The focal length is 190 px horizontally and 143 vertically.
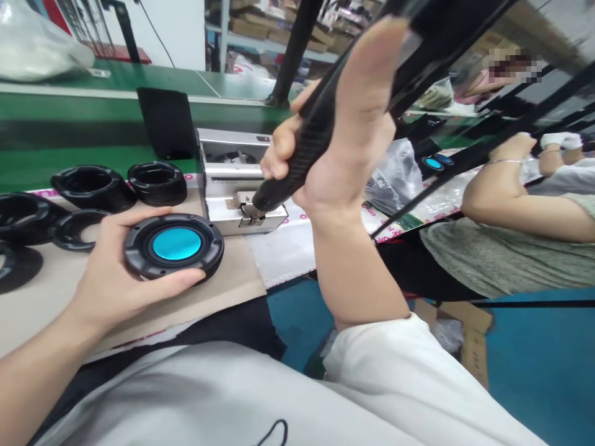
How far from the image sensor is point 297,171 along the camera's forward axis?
6.17 inches

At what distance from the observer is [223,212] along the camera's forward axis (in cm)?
27.6

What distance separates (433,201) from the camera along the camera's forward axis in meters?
0.66

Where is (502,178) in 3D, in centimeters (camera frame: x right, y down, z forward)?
(46.3, -13.6, 52.2)

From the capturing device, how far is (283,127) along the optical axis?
13.7 cm

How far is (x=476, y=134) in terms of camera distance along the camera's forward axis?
4.270 feet

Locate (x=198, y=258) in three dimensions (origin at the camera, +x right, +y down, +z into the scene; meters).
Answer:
(-0.086, 0.042, 0.159)

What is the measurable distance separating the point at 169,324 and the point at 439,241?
82.9cm

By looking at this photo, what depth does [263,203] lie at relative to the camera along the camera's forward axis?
210 millimetres

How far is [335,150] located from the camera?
0.374ft

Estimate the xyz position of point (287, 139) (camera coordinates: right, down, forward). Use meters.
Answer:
(-0.007, -0.077, 0.133)

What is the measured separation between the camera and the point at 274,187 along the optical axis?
191 millimetres

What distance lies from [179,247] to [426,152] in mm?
686

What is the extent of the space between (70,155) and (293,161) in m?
0.84

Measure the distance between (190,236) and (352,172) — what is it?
0.501ft

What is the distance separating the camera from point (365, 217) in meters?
0.52
